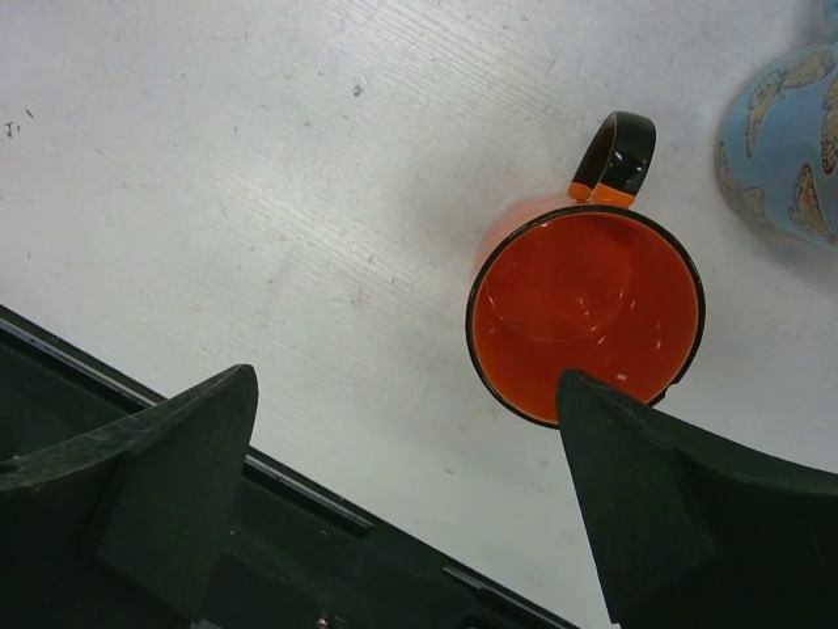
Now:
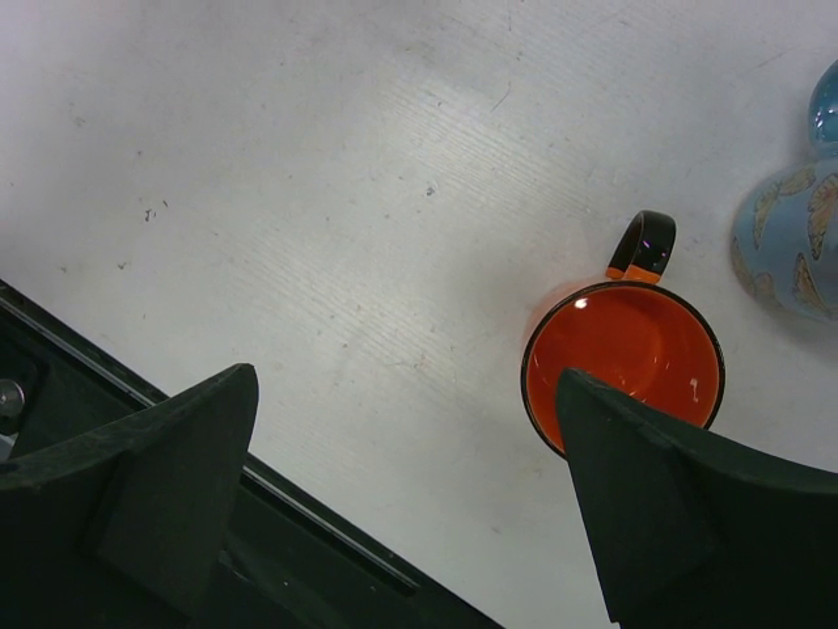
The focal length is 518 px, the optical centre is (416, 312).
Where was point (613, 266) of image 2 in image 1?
[578, 181]
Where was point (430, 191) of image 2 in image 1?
[357, 91]
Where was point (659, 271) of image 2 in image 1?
[632, 191]
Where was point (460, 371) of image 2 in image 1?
[403, 306]
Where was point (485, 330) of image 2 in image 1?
[430, 259]
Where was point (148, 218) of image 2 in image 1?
[11, 133]
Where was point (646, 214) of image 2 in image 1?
[619, 116]
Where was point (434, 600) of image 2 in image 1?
[388, 541]
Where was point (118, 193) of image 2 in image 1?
out of view
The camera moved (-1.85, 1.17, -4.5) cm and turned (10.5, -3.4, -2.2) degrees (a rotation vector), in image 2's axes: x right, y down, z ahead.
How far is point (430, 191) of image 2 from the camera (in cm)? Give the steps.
Same point in image 1: (357, 91)
Lens distortion: small
Without the rotation = (357, 91) rotated by (-10.5, 3.4, 2.2) degrees = (397, 196)
Disparity in x = 397 - 430 = -33 px
Pixels from centre = 397 - 416 = -19 px
Depth = (focal length * move right - pixels from centre * move ahead) / disparity = (518 * (-1.85) - (-19) * (-4.5)) / (-33) = (-958.3 - 85.5) / (-33) = -1043.8 / (-33) = 31.6 cm
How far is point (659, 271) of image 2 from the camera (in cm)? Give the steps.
Same point in image 1: (632, 191)
Lens distortion: small
Without the rotation = (632, 191) rotated by (-10.5, 3.4, 2.2) degrees = (666, 295)
Disparity in y = 295 - 271 = 24 px
Pixels from centre = 295 - 312 = -17 px
Depth = (focal length * move down - pixels from centre * move ahead) / disparity = (518 * 1.17 - (-17) * (-4.5)) / 24 = (606.06 - 76.5) / 24 = 529.56 / 24 = 22.1 cm
